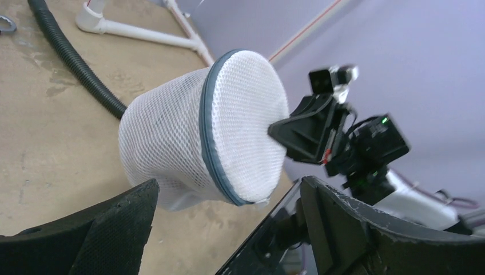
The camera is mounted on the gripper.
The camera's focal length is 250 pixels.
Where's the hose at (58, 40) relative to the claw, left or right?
left
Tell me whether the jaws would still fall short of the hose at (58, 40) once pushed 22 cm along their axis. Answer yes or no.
yes
